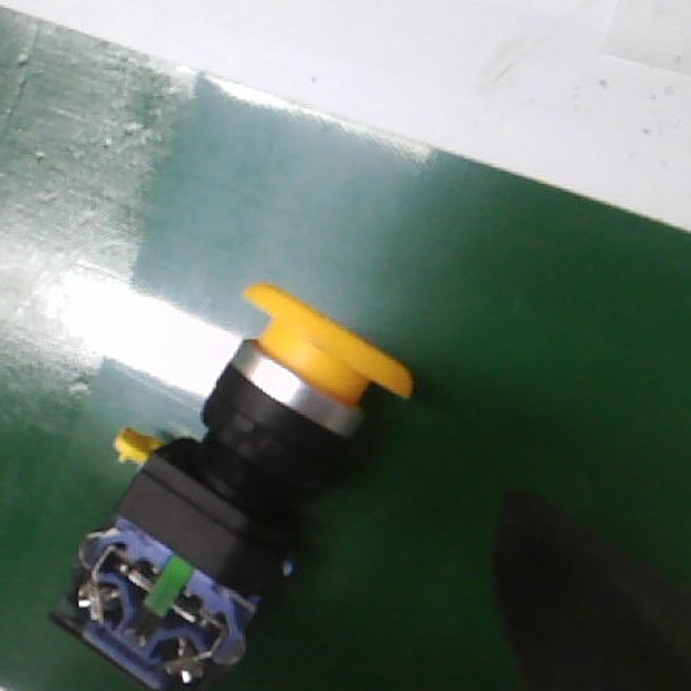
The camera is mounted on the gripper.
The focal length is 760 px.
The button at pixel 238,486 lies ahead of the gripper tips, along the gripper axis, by 3 cm.
